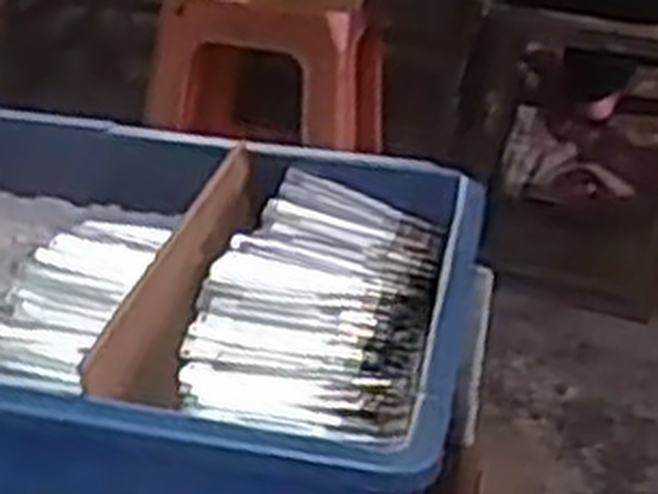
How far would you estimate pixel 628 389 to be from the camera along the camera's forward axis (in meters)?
1.743

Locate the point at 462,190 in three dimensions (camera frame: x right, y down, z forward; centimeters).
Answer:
(7.1, -3.0, 71.0)

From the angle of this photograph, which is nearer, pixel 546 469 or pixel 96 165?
pixel 96 165

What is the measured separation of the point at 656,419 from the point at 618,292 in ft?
0.877

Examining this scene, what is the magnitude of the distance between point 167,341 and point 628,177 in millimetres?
1641

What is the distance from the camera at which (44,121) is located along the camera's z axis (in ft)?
2.445

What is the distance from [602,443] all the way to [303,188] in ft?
3.339

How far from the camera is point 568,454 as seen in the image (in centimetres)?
159.7

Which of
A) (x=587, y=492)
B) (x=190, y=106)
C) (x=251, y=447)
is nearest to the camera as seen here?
(x=251, y=447)

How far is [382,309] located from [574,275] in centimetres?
132.2

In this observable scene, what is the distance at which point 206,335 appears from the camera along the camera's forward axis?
2.026ft

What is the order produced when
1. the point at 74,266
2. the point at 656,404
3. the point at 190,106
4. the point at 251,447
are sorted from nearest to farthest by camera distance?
the point at 251,447 < the point at 74,266 < the point at 656,404 < the point at 190,106

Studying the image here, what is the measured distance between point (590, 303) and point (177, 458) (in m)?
1.435

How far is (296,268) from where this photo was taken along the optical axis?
642 mm

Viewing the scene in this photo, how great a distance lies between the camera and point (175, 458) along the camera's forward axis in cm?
50.1

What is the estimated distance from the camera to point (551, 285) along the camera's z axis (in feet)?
6.153

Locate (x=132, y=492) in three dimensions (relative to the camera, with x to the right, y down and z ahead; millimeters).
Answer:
(-80, 101, 520)

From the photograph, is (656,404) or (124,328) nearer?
(124,328)

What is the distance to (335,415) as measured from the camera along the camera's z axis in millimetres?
608

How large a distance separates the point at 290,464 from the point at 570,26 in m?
1.297

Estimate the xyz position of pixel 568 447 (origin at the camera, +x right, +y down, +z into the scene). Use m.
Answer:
(0.288, 0.244, 1.607)

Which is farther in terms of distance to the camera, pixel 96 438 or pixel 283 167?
pixel 283 167

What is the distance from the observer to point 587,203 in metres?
2.050
